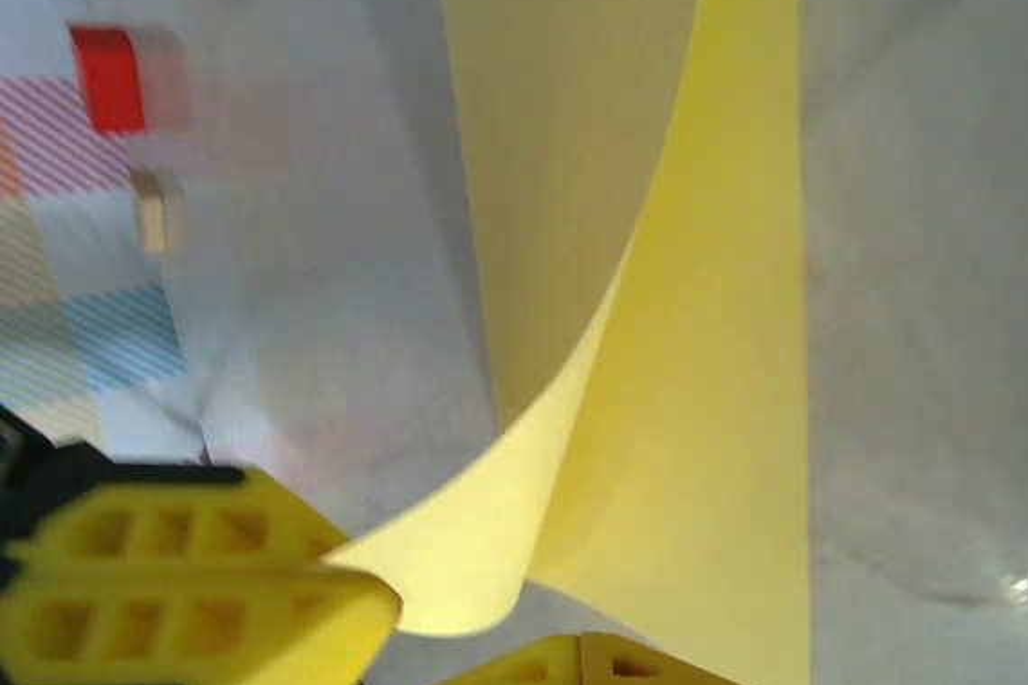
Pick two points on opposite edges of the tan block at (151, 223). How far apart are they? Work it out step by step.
Physical size ≈ 6.1 cm
Edge pixels: (145, 170), (155, 254)
Size in the image = √((155 - 145)² + (254 - 170)²) = 85 px
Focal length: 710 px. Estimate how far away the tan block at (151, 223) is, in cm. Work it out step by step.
Distance = focal length · physical size / size in the image = 710 · 6.1 / 85 = 51.0 cm
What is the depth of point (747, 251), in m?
0.118
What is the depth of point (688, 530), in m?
0.149
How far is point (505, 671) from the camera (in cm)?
8.0
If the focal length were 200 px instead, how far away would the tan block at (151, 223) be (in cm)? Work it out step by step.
Distance = focal length · physical size / size in the image = 200 · 6.1 / 85 = 14.4 cm
